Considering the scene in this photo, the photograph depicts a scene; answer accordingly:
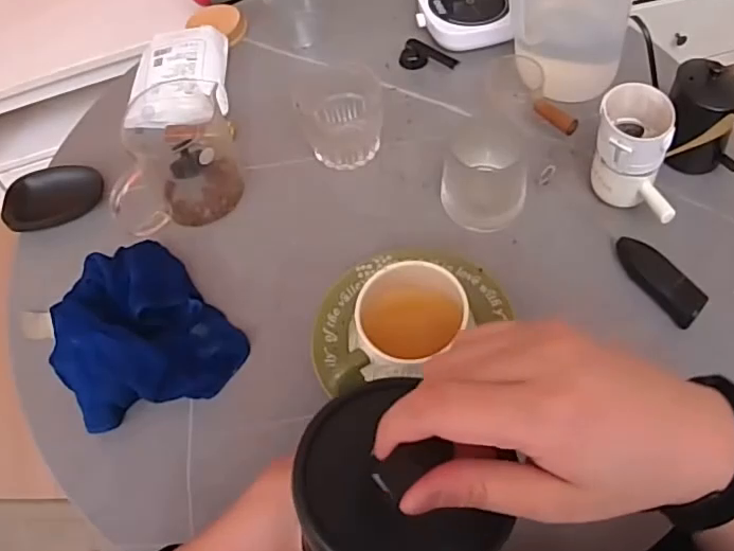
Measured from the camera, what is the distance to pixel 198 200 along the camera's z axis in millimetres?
625

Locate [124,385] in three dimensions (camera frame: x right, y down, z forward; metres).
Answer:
(-0.193, 0.093, 0.501)

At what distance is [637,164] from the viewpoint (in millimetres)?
524

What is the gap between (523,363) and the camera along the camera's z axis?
22.0 cm

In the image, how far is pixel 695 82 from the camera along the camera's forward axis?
53.6 cm

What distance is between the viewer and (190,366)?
1.713ft

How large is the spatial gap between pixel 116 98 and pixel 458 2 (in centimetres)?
41.5

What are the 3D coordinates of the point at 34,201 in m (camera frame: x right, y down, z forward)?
(-0.354, -0.071, 0.633)

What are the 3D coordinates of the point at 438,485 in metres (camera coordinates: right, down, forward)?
(0.025, 0.073, 0.219)

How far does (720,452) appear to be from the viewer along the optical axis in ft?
0.728

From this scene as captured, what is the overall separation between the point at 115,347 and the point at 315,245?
207mm

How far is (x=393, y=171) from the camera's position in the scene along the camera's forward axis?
642mm

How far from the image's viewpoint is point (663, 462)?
21.1 centimetres

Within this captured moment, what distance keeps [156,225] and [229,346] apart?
0.151 m

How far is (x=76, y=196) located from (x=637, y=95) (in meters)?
0.559

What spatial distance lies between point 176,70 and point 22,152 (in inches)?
21.31

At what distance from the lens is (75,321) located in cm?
50.1
